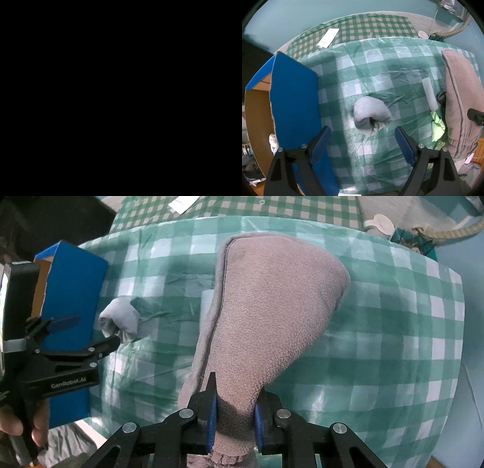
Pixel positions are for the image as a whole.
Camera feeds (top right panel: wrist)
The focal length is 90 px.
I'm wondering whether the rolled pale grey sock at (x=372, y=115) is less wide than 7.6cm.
Yes.

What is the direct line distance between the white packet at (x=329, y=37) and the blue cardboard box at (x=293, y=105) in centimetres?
The distance is about 67.6cm.

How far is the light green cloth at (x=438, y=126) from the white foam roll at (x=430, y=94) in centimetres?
They're about 6.7cm apart.

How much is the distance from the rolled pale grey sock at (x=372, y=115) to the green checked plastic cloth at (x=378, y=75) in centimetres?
Best guess: 8.4cm.

